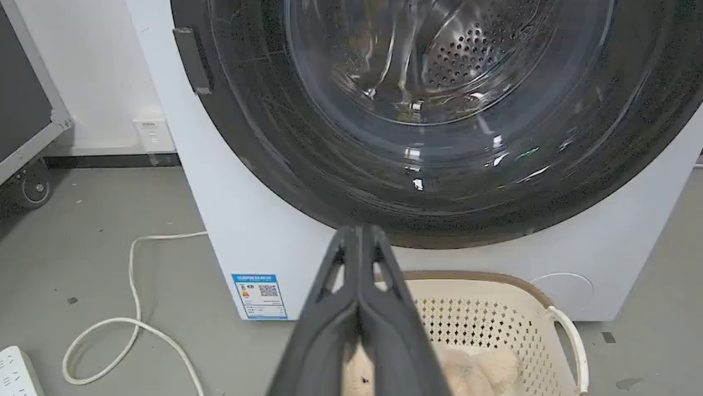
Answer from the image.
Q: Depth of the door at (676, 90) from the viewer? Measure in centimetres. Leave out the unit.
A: 35.2
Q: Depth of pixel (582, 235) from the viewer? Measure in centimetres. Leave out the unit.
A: 51.6
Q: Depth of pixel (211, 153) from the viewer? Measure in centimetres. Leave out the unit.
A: 49.1
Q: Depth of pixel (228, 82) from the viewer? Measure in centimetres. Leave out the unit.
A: 40.8
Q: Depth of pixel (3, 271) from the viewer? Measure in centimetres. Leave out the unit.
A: 91.0
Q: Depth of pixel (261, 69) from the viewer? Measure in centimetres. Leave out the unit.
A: 41.2
